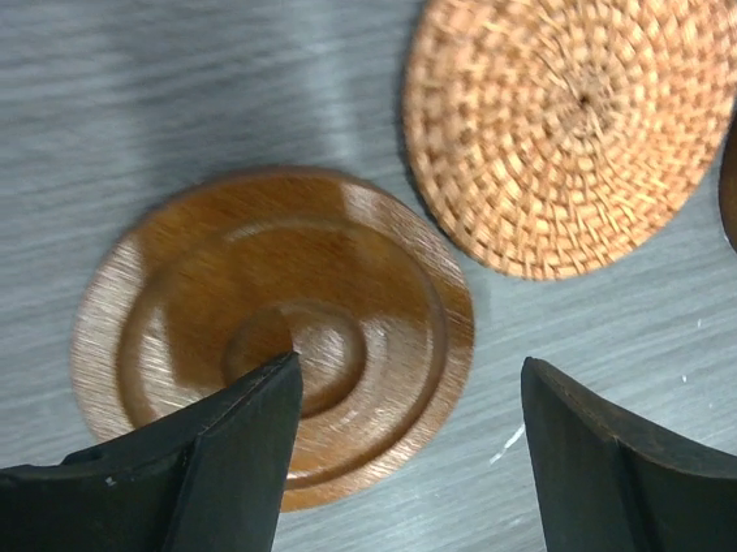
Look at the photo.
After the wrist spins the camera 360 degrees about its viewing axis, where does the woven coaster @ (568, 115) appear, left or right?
right
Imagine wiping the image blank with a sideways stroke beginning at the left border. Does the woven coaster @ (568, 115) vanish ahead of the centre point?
no
